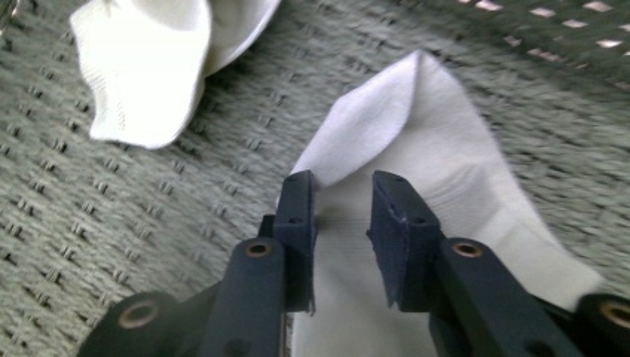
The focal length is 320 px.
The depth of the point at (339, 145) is 9.0 cm.
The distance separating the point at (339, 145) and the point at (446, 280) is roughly 4.4 cm.
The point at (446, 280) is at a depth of 6.5 cm.
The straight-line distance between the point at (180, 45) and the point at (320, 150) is 6.9 cm.
